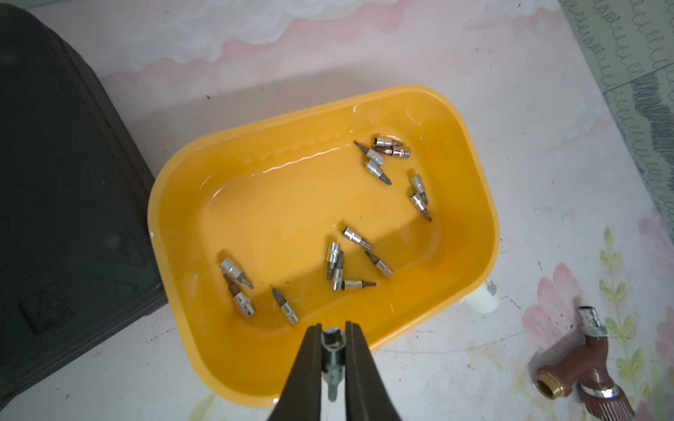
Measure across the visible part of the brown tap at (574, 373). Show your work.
True span ≈ 8.3 cm
Opposite edges: (536, 386), (605, 363)
Apparent span = √((605 − 536)² + (386 − 363)²) = 73 px
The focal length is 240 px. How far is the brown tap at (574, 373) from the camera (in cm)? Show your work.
Distance from the camera = focal length × true span / apparent span = 240 × 8.3 / 73 = 27.3 cm
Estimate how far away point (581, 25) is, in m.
0.40
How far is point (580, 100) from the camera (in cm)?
34.0
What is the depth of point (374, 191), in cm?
24.2
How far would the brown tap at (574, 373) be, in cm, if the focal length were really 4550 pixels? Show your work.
Distance from the camera = focal length × true span / apparent span = 4550 × 8.3 / 73 = 517.3 cm
